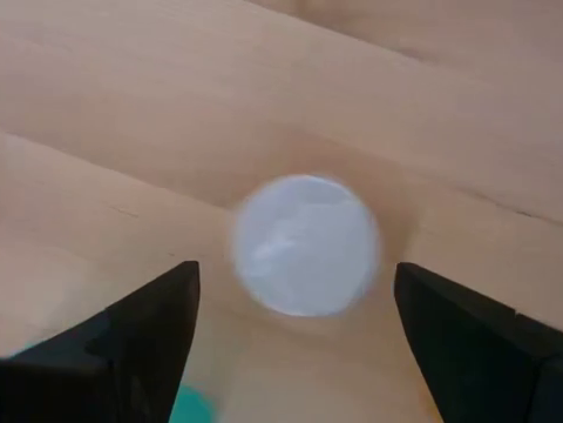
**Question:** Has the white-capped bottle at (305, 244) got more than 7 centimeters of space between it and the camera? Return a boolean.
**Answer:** true

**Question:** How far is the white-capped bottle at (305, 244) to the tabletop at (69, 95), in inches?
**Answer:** roughly 5.7 inches

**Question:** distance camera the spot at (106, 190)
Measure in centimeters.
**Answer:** That's 18.8 centimeters.

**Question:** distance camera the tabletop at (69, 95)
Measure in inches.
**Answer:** The tabletop at (69, 95) sits about 7.2 inches away.

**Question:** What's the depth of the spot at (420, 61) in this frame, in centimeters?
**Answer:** Its depth is about 17.2 centimeters.

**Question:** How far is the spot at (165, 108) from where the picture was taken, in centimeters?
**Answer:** 18.1 centimeters from the camera.

